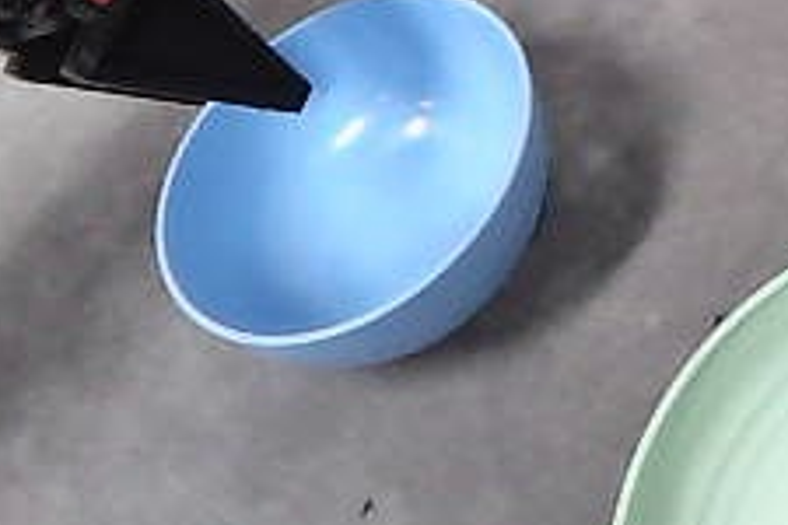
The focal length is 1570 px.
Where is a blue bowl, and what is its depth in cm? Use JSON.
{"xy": [330, 232], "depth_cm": 53.5}
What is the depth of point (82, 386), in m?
0.564
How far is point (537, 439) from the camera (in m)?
0.469
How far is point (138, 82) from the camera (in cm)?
48.5
